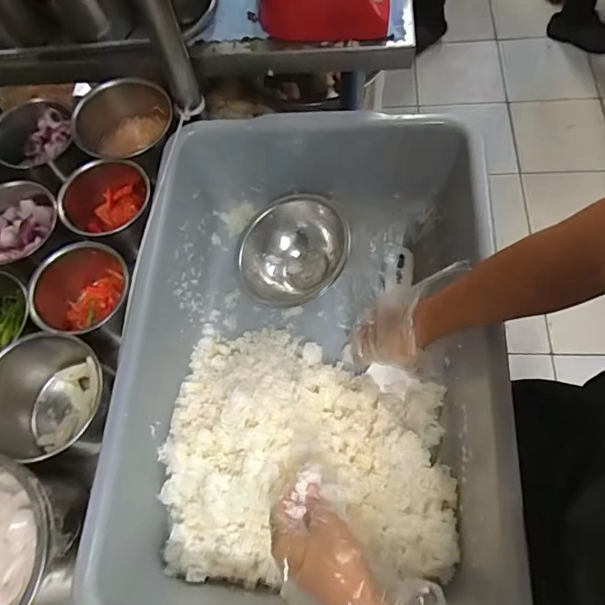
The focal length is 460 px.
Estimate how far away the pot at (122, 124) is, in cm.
65.3
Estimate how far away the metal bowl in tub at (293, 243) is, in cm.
67.5
